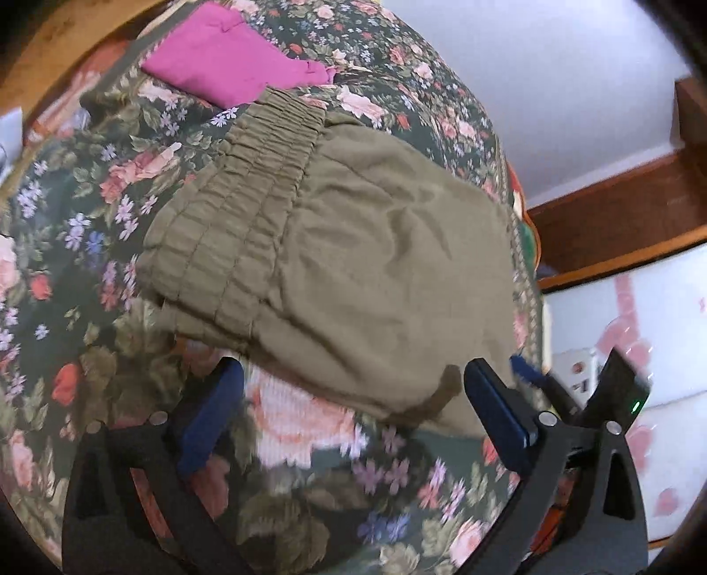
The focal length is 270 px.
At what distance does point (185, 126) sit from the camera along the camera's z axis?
20.6 cm

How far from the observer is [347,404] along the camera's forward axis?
0.111 m

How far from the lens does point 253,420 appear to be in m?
0.095

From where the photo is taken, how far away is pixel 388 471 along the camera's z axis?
101 mm

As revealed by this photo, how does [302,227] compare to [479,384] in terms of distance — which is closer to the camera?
[479,384]

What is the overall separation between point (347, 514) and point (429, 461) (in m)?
0.051

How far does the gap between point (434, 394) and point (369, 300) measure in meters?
0.057

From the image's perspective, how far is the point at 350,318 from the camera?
115 millimetres

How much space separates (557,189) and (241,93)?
252.0 cm

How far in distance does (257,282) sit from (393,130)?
238 mm

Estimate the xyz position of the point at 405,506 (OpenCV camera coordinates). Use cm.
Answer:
(2.3, 10.3, 9.4)

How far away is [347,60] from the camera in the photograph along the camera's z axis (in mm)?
389

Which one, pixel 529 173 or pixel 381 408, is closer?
pixel 381 408

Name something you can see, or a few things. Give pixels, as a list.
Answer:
- folded magenta garment [233, 58]
- floral bedspread [79, 230]

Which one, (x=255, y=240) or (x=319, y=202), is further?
(x=319, y=202)

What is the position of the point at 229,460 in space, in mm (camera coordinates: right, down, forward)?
(-48, 68, 81)

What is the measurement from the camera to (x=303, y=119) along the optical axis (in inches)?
5.95

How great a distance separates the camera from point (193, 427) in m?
0.060
